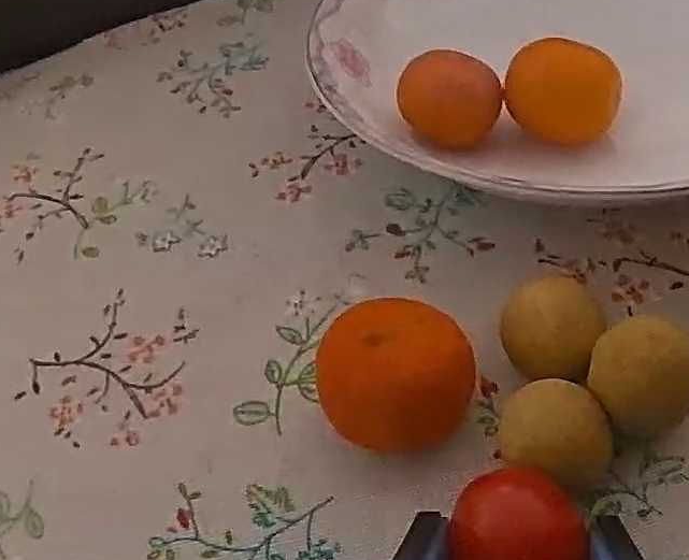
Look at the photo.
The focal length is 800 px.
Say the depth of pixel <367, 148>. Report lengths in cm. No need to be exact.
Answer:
26 centimetres.
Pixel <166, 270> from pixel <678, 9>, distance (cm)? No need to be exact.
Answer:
20 centimetres.
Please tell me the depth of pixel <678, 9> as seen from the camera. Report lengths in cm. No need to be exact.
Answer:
27 centimetres.
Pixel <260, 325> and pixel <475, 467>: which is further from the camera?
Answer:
Pixel <260, 325>.
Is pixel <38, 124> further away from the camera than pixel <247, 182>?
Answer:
Yes.
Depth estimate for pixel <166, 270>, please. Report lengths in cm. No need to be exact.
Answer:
25 centimetres.
